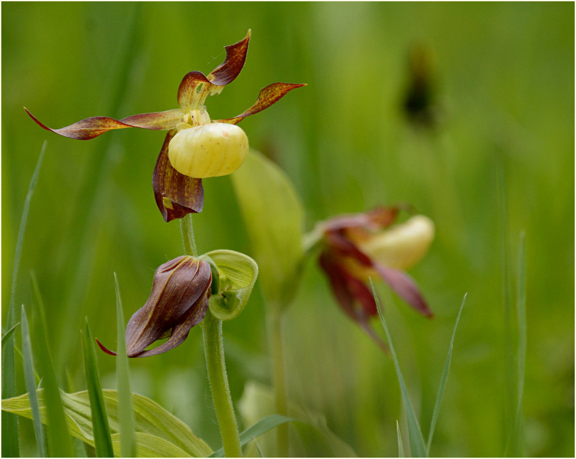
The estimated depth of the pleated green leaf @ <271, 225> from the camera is 0.396 m.
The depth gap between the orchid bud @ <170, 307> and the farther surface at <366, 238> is 0.174 m.
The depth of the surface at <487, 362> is 0.458 m.
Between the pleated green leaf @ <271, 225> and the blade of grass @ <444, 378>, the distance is 0.178 m.
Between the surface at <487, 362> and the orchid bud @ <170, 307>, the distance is 0.255 m.
